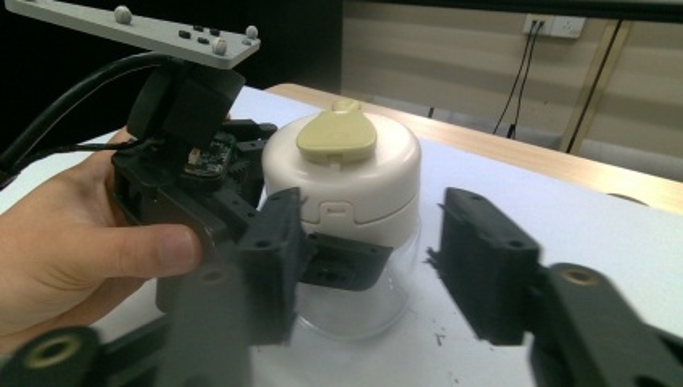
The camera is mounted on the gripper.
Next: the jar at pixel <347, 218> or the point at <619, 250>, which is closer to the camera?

The jar at pixel <347, 218>, I think.

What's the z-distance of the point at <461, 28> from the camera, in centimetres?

131 cm, roughly.

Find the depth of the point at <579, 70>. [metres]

Looks like 1.18 m.

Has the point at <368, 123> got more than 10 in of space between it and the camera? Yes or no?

no

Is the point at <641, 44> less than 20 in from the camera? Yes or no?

no

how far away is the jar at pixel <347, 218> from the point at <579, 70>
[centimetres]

About 138 cm apart.

